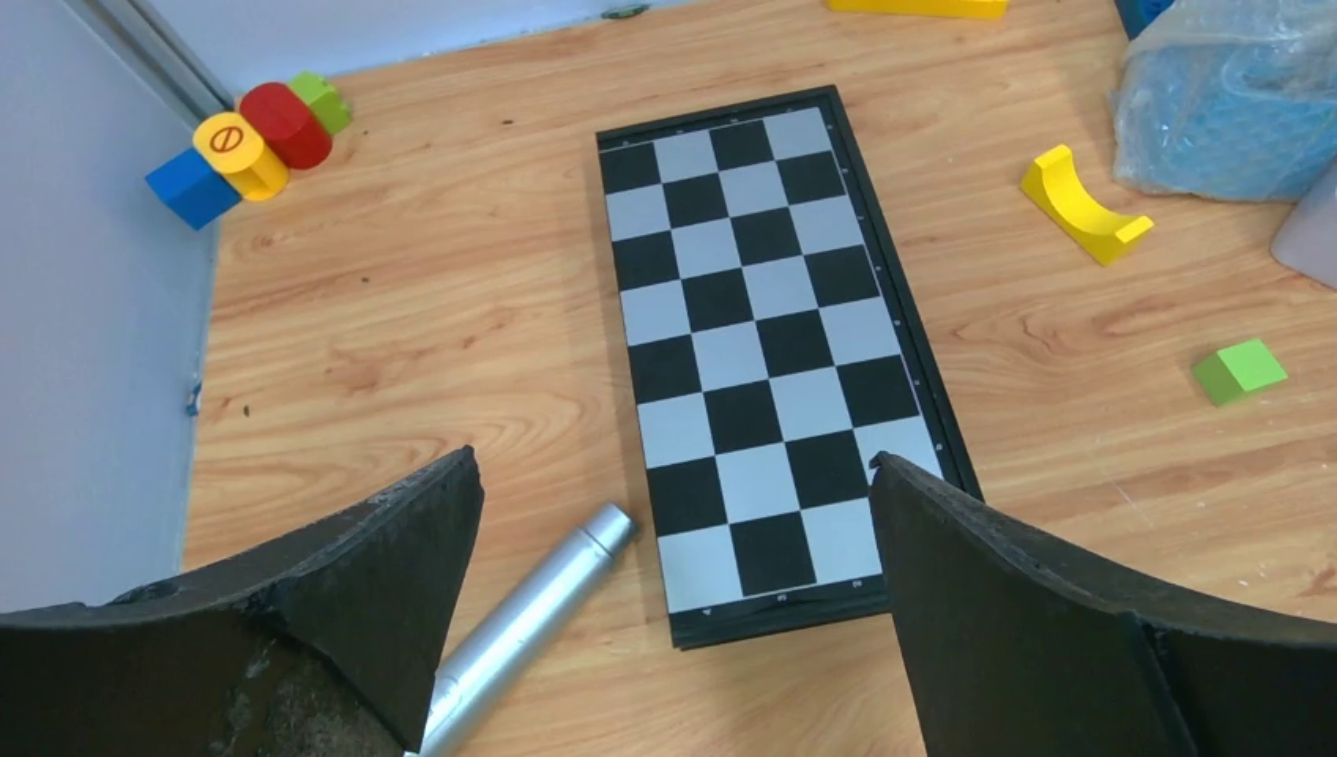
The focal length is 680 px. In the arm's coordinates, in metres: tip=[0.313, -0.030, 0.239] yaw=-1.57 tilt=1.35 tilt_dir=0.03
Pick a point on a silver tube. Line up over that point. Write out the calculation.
Silver tube: at (528, 615)
Going straight down, the gripper lands at: (722, 599)
Offset right in the image ~ -0.096 m
Offset up in the image ~ -0.006 m
Image right, in the arm's axes = (cos(yaw), sin(yaw)) = (cos(-1.57), sin(-1.57)) = (0.001, -1.000)
Image up, in the arm's axes = (-sin(yaw), cos(yaw)) = (1.000, 0.001)
Move = offset right * image right + offset up * image up = -0.096 * (0.001, -1.000) + (-0.006) * (1.000, 0.001) = (-0.006, 0.096) m
Target = tip + move = (0.313, -0.030) + (-0.006, 0.096) = (0.307, 0.066) m
Distance to move = sqrt((-0.006)**2 + 0.096**2) = 0.096 m
Lined up before the move (within 0.02 m)? 0.096 >= 0.02, so no
